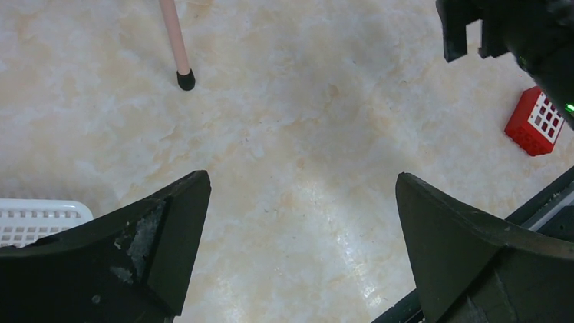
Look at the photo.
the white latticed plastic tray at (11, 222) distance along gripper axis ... 0.060 meters
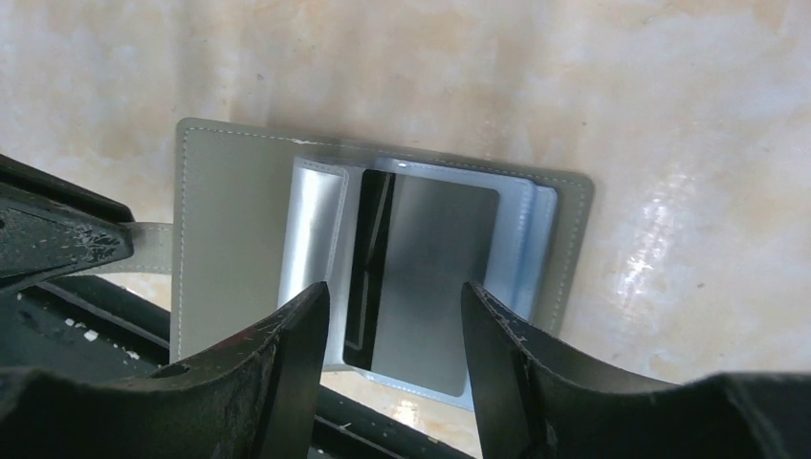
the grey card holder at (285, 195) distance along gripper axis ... 0.031 meters
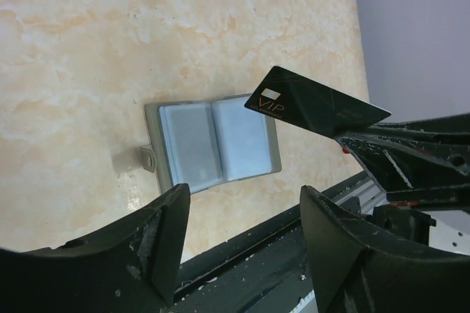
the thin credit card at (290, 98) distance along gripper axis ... 0.068 meters
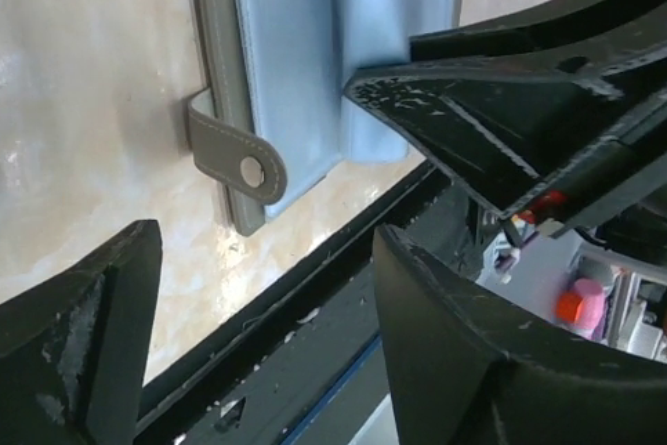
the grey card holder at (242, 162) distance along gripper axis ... 0.038 meters
